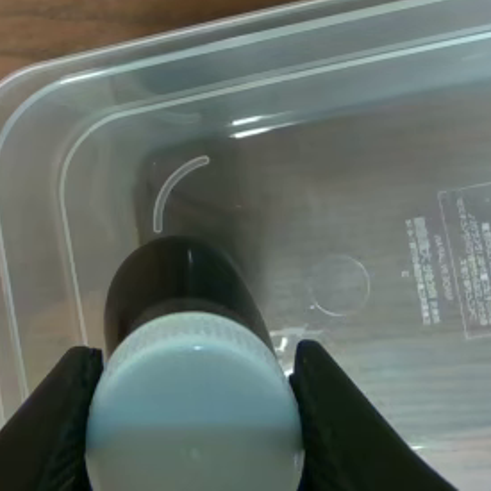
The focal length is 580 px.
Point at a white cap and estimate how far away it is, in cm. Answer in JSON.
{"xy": [193, 418], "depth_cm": 7.8}
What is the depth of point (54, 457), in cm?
6.8
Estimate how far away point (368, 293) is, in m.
0.192
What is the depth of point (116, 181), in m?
0.198
